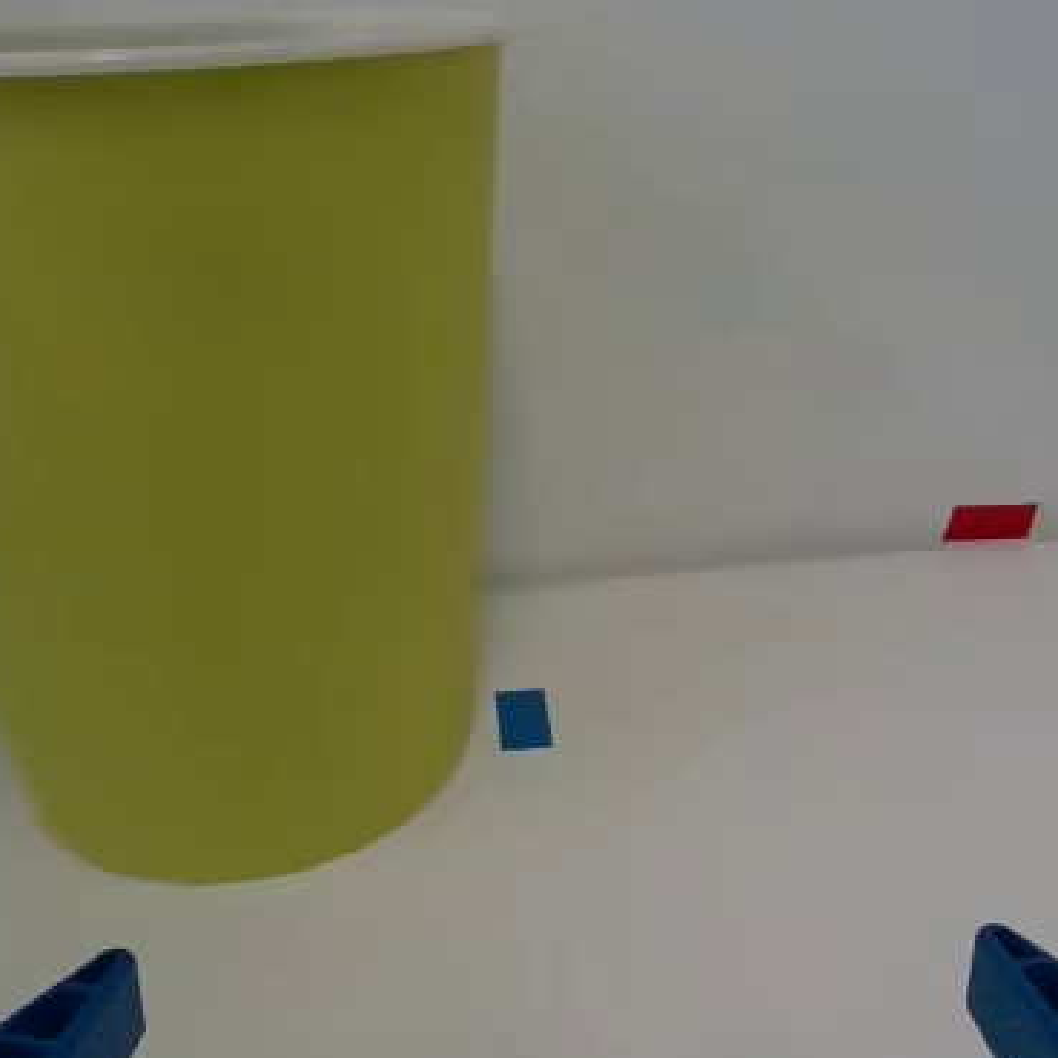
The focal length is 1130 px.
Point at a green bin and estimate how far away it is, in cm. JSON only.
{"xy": [202, 442], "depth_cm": 26.3}
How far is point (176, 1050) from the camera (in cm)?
29.4
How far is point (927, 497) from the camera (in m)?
0.529
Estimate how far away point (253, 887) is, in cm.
34.6
